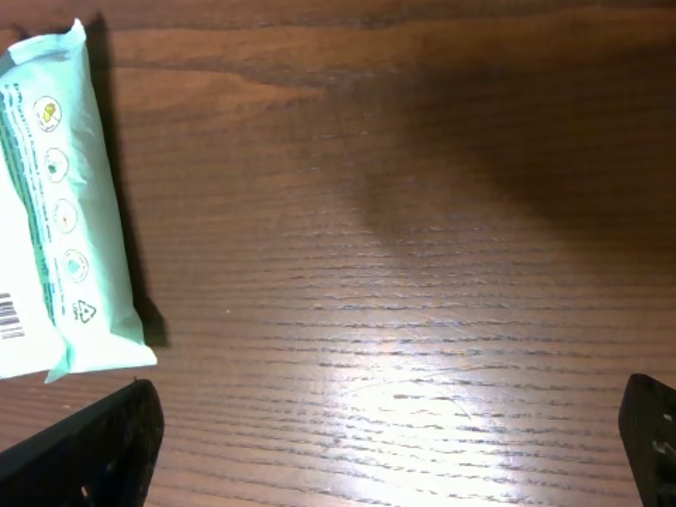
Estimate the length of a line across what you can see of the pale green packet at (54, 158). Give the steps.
Actual size ≈ 13.2 cm
Edges: (26, 41), (105, 368)
Size in the image = sqrt((105 - 26)^2 + (368 - 41)^2) = 336 px
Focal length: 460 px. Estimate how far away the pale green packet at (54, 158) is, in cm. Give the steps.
Depth = focal length * actual size / size in the image = 460 * 13.2 / 336 = 18.1 cm
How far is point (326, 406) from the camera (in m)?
0.173
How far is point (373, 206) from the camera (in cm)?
16.0
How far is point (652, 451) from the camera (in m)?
0.084
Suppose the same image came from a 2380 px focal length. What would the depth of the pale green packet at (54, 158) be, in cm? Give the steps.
Depth = focal length * actual size / size in the image = 2380 * 13.2 / 336 = 93.5 cm
